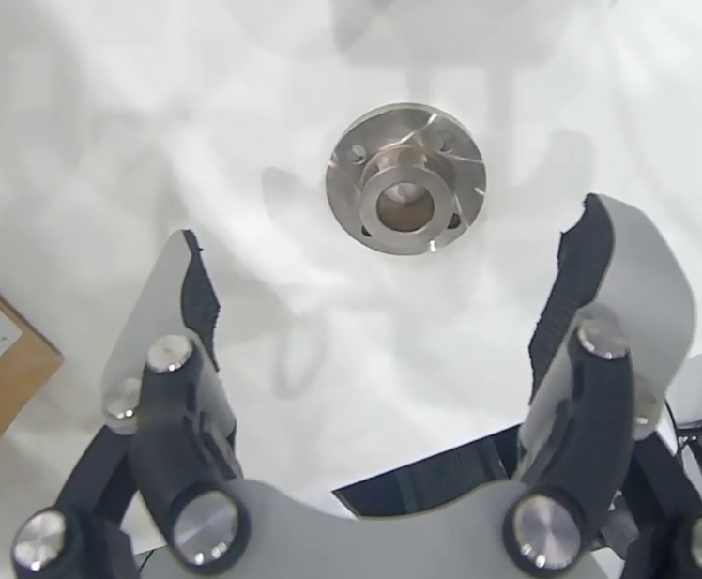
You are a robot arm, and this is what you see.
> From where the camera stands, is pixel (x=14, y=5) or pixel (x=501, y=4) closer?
Pixel (x=501, y=4)
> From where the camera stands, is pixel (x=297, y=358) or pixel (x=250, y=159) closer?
Pixel (x=250, y=159)
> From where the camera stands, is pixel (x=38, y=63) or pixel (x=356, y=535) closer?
Pixel (x=356, y=535)
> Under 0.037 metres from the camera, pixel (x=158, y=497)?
No
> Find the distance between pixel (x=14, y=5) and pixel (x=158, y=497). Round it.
0.17 metres
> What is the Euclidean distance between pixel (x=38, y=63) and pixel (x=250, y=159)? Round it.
0.08 metres
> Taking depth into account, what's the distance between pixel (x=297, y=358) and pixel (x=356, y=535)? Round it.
0.16 metres
